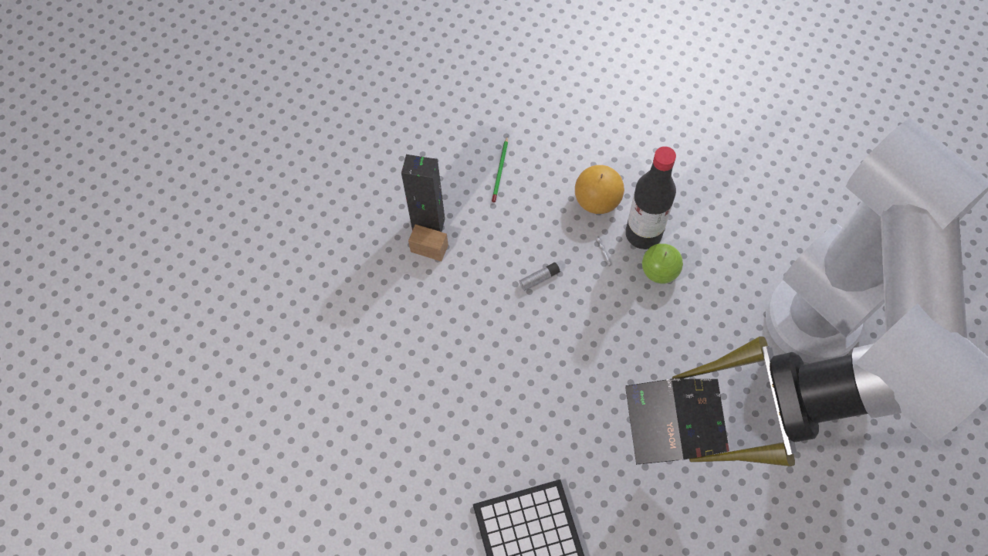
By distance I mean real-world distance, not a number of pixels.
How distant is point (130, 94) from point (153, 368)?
1.716 feet

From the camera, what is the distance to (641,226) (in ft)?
4.799

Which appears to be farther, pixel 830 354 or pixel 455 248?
pixel 455 248

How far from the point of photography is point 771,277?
4.919 feet

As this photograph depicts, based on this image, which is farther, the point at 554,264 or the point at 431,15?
the point at 431,15

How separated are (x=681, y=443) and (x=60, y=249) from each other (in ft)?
3.409

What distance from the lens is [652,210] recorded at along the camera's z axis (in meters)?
1.410

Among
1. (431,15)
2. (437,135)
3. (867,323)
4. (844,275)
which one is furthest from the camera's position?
(431,15)

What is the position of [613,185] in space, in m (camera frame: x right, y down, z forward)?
(0.188, -0.145, 1.496)

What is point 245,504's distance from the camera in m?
1.358

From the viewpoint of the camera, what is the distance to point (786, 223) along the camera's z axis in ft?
5.053

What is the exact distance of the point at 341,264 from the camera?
1519mm

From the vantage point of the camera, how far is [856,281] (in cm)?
125.2

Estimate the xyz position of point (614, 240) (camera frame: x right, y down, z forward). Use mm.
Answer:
(194, -60, 1531)

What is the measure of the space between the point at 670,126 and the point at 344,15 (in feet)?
2.054

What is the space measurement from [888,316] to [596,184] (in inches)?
21.10

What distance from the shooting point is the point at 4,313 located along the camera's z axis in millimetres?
1490

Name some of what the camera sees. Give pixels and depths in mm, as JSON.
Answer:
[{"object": "pencil", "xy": [499, 171], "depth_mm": 1582}, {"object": "block", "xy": [428, 242], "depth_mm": 1487}]
